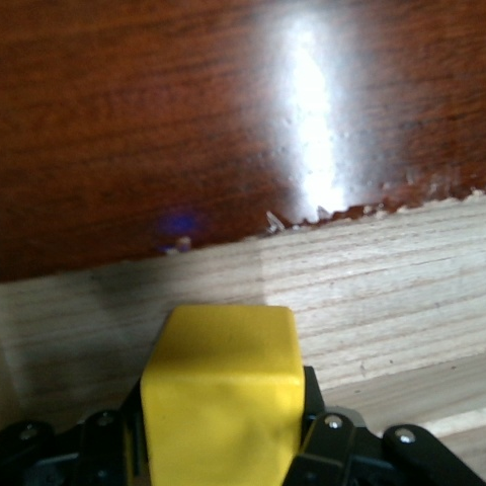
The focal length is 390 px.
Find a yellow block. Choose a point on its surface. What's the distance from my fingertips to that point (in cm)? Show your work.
Where the fingertips would meet: at (232, 387), depth ≈ 16.4 cm
Yellow block: at (223, 384), depth ≈ 11.7 cm
Forward = object depth - fingertip depth = 11.7 - 16.4 = -4.7 cm
Right of the fingertips ≈ 0.0 cm
Down from the fingertips ≈ -1.8 cm
Straight-line distance = sqrt(forward^2 + right^2 + down^2) = sqrt((-4.7)^2 + 0.0^2 + (-1.8)^2) = 5.0 cm
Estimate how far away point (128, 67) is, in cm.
8.1
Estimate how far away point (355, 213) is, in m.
0.091
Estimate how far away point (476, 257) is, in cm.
19.8
